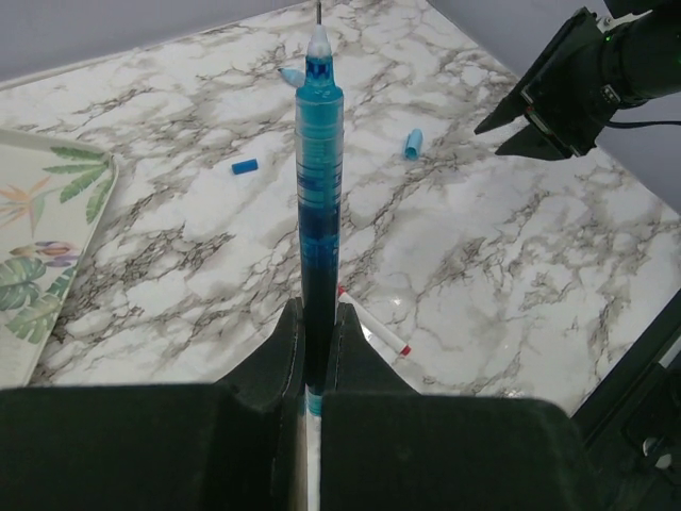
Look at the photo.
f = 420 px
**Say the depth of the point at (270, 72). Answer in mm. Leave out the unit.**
603

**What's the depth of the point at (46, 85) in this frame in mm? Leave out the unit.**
524

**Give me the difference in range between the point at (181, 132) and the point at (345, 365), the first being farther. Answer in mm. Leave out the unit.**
436

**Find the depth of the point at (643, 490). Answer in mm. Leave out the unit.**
412

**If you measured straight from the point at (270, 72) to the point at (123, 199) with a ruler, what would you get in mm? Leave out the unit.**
284

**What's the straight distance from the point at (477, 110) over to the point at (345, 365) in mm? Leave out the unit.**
642

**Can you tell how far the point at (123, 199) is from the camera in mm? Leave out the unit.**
467

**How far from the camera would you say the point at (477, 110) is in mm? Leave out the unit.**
641

